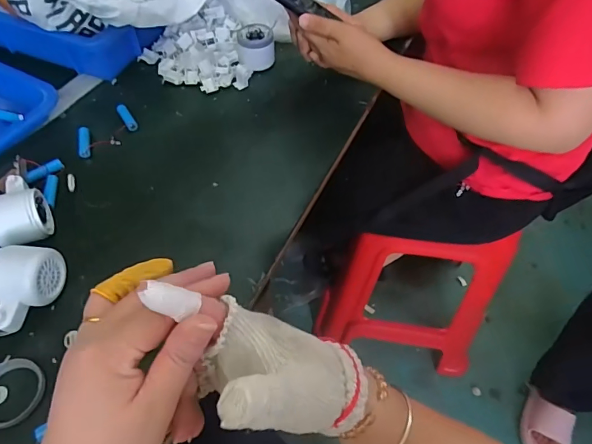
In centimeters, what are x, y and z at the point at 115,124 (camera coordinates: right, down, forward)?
(-25.3, -13.7, 59.4)

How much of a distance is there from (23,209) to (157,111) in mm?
241

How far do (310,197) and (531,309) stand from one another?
1.017 metres

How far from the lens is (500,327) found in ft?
3.825

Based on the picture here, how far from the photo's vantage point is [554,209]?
68.3 cm

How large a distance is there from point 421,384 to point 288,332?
3.150 ft

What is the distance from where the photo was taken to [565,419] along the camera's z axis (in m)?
0.949

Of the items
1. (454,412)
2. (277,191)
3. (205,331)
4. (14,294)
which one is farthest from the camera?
(454,412)

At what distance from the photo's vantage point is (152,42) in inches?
27.67

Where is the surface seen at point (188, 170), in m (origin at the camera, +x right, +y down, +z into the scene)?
(-0.142, -0.068, 0.557)

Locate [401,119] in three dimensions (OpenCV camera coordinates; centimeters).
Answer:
(17.7, -17.2, 71.3)

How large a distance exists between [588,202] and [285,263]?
3.354 feet

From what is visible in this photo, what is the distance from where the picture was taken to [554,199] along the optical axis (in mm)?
663

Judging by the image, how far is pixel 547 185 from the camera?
629 mm

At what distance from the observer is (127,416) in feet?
0.694

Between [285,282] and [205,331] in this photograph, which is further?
[285,282]

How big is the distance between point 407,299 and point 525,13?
0.890 metres

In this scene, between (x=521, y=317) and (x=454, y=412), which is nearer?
(x=454, y=412)

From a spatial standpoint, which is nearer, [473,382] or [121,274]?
[121,274]

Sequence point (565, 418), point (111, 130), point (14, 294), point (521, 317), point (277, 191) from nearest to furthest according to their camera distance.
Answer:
point (14, 294) → point (277, 191) → point (111, 130) → point (565, 418) → point (521, 317)

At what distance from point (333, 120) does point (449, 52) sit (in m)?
0.179

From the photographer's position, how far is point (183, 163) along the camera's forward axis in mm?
563

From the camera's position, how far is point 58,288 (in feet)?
1.404
